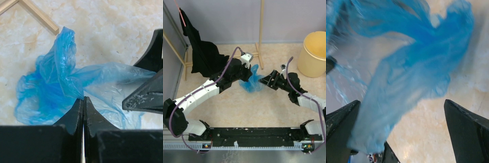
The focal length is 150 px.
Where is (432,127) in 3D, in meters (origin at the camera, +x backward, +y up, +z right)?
(-0.308, -0.096, 0.052)

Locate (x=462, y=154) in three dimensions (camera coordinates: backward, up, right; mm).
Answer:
(-103, -52, 39)

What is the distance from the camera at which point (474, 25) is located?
0.797 feet

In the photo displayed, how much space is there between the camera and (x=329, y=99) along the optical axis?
0.73 m

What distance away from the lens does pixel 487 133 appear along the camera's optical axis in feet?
0.24

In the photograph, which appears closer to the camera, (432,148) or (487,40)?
(487,40)

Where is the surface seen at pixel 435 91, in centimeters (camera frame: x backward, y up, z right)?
(-30.4, -2.1, 5.7)

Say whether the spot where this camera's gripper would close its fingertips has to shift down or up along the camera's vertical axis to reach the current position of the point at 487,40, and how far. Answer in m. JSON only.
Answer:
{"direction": "up", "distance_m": 0.083}

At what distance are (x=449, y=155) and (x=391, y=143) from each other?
0.774 feet

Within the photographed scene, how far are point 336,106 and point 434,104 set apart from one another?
622mm

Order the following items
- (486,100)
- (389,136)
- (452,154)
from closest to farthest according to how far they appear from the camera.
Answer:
1. (486,100)
2. (452,154)
3. (389,136)

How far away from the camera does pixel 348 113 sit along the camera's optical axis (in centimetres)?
11.2

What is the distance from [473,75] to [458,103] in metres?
0.05

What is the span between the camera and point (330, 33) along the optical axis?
15.2 cm

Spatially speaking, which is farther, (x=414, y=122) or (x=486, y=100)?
(x=414, y=122)

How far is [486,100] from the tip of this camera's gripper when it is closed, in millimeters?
139

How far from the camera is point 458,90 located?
261 mm

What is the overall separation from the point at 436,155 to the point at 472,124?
23.7 cm

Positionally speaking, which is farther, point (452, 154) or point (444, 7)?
point (444, 7)

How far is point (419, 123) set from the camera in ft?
1.14

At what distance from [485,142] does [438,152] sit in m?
0.24

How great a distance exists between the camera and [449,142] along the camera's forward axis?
26.6cm

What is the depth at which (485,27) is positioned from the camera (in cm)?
22.7

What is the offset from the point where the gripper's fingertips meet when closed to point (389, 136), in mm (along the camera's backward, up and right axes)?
(-326, -157, -55)

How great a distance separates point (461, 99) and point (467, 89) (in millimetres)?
21

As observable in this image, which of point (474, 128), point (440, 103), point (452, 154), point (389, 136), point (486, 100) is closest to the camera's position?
point (474, 128)

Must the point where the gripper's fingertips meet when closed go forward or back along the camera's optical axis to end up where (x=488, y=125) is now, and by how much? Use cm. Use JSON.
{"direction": "back", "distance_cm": 6.5}
